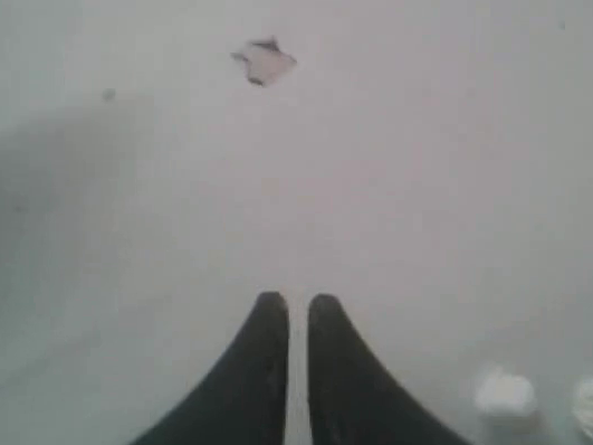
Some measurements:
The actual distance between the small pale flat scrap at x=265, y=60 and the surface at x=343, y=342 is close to 16.6 centimetres.
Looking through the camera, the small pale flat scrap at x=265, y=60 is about 23.4 centimetres away.
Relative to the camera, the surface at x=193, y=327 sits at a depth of 21.8 centimetres.
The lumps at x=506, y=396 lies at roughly 21.0 centimetres from the camera.
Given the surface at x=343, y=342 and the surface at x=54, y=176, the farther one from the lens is the surface at x=54, y=176.
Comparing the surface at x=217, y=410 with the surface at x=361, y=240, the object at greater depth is the surface at x=361, y=240.
